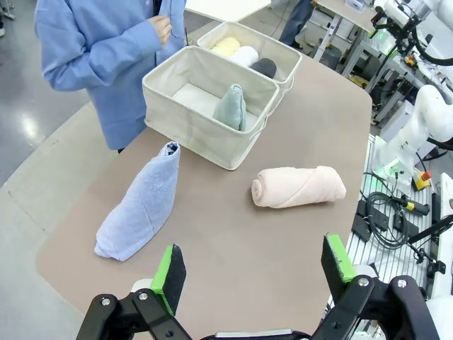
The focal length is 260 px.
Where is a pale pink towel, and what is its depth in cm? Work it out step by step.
Pixel: (280, 187)
Endpoints: (296, 168), (300, 204)
Size in the image = √((300 − 296)² + (204 − 168)²) = 36 px
Actual size ≈ 8.1 cm
Depth = focal length × actual size / size in the image = 260 × 8.1 / 36 = 58.5 cm
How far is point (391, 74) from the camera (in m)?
2.169
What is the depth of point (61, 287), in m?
0.403
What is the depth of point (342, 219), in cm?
61.7
